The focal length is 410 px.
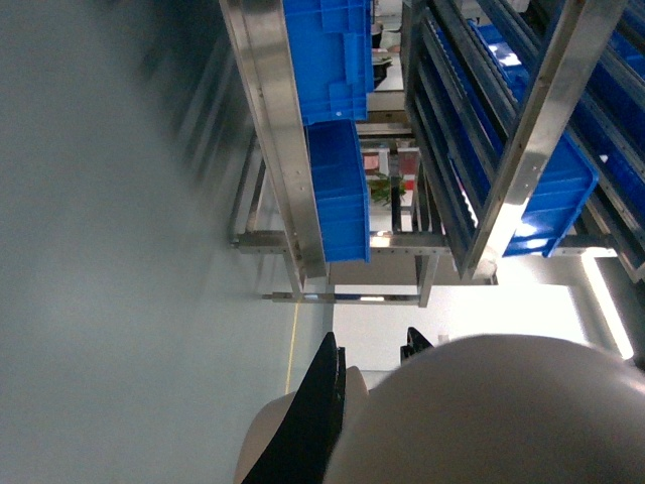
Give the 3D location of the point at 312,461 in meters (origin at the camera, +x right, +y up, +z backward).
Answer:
(-0.003, -0.035, -0.067)

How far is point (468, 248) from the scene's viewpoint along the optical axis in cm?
117.3

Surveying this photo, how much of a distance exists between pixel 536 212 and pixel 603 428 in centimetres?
103.9

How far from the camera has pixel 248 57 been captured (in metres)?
0.734

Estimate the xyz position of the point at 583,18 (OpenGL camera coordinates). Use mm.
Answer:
(394, 370, -640)

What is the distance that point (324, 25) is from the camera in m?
0.704

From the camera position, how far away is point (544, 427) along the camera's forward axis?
6.2cm

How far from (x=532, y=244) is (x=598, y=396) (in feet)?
3.757

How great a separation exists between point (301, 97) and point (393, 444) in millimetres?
859

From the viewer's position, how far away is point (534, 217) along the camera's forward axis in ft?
3.303

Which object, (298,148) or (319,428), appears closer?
(319,428)

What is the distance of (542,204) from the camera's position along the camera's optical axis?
3.163 feet

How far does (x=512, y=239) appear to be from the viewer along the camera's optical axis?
108.4 cm

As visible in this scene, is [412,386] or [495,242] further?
[495,242]

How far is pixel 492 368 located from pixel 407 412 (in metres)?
0.017

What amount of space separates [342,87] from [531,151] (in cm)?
40.5

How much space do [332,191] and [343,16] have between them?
19.59 inches

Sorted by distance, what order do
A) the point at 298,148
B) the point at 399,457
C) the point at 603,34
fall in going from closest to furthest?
the point at 399,457 < the point at 603,34 < the point at 298,148

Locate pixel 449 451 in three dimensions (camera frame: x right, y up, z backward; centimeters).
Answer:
(1.8, -3.0, -6.2)

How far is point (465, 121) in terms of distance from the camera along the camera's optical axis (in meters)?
1.186

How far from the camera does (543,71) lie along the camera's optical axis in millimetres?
727

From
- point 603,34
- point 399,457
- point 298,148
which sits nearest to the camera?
point 399,457

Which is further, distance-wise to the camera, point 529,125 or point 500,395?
point 529,125
